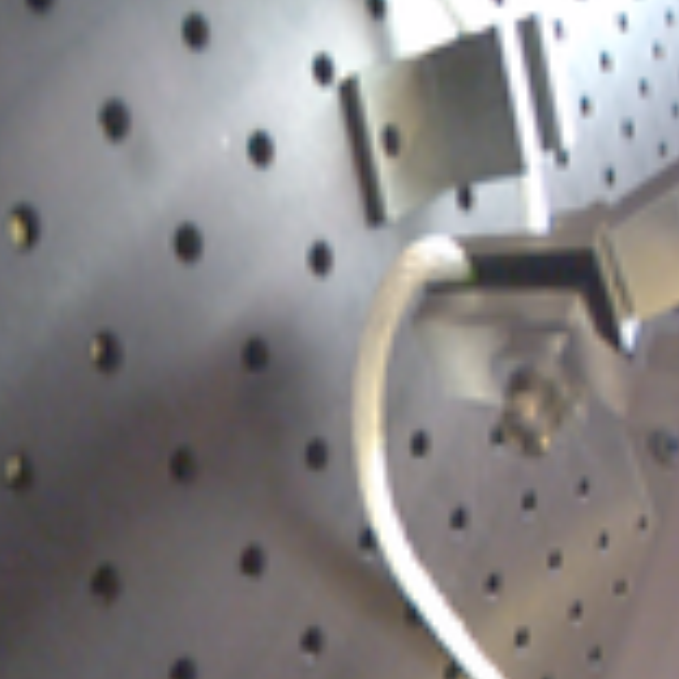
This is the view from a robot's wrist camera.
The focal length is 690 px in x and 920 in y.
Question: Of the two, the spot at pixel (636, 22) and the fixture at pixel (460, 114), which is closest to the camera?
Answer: The fixture at pixel (460, 114)

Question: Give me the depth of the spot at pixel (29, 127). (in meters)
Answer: ~0.119m

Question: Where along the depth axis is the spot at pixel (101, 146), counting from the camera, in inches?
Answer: ~5.0in

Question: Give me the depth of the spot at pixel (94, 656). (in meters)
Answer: ~0.128m

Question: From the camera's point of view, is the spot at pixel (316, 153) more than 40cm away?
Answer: No

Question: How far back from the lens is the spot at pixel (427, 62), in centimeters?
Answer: ~17.9cm

